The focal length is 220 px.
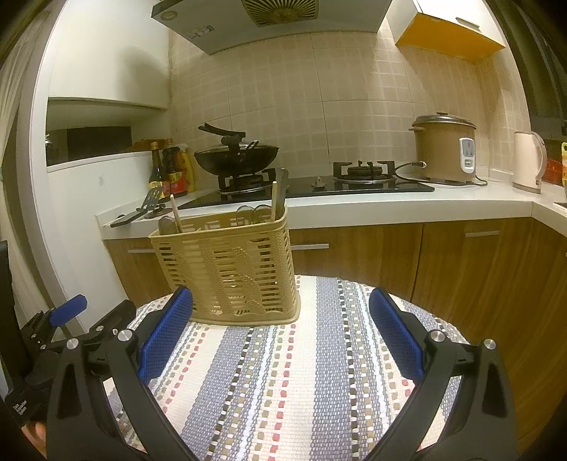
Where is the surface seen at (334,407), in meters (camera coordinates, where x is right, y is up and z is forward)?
(0.049, -0.166, 0.152)

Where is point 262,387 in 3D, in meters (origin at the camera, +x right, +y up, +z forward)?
(-0.021, -0.165, 0.187)

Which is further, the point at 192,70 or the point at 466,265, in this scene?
the point at 192,70

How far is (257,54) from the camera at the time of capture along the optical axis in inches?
32.20

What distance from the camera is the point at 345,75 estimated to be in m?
0.799

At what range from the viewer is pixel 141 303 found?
0.688 m

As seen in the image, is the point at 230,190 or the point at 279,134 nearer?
the point at 230,190

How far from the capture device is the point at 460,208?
1.233 feet

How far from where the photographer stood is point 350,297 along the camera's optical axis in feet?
0.998

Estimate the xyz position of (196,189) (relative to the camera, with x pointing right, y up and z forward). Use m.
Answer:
(-0.464, 0.225, 1.101)

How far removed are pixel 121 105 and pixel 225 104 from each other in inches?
20.63

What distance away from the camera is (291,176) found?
1010 millimetres

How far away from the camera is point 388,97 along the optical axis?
0.798 meters

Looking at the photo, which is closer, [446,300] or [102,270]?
[446,300]

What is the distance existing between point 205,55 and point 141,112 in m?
0.467

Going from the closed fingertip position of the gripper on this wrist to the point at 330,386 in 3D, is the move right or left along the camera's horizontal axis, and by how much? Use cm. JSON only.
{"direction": "right", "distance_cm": 4.8}

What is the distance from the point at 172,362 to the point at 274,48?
3.987ft

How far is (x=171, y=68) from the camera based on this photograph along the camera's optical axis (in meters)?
0.885

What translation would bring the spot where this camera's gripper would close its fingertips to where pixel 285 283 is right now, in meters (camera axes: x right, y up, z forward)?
(0.002, -0.027, 0.130)

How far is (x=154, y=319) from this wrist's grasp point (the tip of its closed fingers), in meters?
0.077

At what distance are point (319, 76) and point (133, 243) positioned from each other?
3.364 ft

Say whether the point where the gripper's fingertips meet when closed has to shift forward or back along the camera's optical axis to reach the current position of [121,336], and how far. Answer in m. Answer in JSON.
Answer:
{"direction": "back", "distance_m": 0.070}

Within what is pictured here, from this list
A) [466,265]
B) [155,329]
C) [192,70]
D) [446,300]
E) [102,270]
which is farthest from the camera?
[192,70]

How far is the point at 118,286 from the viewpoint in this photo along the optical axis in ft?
2.152

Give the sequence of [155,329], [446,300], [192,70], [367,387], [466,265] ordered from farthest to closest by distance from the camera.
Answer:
[192,70]
[446,300]
[466,265]
[367,387]
[155,329]

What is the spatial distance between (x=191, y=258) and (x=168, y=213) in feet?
1.257

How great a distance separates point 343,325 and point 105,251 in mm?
814
